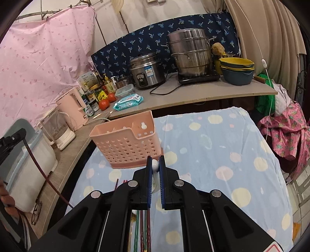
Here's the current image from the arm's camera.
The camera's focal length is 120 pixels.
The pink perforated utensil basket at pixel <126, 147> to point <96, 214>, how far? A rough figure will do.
277 mm
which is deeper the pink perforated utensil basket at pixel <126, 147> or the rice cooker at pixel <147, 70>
the rice cooker
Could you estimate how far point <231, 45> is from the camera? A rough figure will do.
652 mm
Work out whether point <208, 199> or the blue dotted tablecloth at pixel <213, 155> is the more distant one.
the blue dotted tablecloth at pixel <213, 155>
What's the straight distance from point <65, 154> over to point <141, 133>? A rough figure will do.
442 mm
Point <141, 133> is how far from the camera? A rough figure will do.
367 mm
